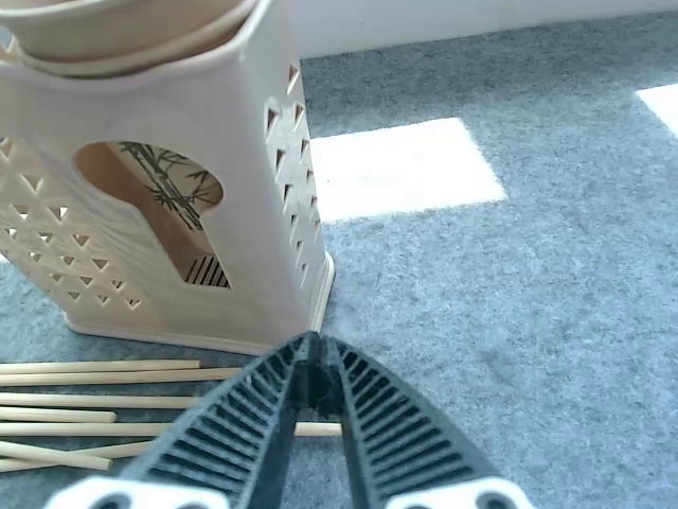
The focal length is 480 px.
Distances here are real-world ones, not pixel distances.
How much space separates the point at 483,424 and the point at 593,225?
145 millimetres

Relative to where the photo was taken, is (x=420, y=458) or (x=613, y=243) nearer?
(x=420, y=458)

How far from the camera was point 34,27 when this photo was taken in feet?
0.370

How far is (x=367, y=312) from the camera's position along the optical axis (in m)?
0.255

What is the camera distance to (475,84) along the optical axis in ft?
1.264

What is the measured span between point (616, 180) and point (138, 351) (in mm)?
302

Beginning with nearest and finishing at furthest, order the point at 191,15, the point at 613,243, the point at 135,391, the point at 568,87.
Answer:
the point at 191,15
the point at 135,391
the point at 613,243
the point at 568,87

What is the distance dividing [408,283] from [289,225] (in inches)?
3.98

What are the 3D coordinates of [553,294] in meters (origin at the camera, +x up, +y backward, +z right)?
(-0.021, -0.256, 0.108)

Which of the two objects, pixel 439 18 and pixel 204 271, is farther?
pixel 439 18

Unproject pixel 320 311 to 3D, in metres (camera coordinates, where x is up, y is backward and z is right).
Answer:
(-0.030, -0.249, -0.016)

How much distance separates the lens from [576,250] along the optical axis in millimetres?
274

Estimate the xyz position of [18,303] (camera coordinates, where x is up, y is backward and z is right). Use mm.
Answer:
(-28, -273, -190)

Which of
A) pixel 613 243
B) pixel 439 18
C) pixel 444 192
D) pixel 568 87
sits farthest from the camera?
pixel 439 18

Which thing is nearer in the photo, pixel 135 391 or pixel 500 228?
pixel 135 391

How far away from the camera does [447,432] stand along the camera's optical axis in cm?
8.7

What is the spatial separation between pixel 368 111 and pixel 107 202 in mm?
245

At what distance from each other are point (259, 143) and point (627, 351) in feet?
0.662

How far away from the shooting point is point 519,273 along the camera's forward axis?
266 millimetres

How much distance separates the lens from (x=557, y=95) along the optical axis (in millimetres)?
368

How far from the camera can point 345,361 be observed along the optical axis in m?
0.112

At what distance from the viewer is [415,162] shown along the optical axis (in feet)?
1.080

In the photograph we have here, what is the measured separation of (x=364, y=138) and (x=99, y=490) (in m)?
0.310
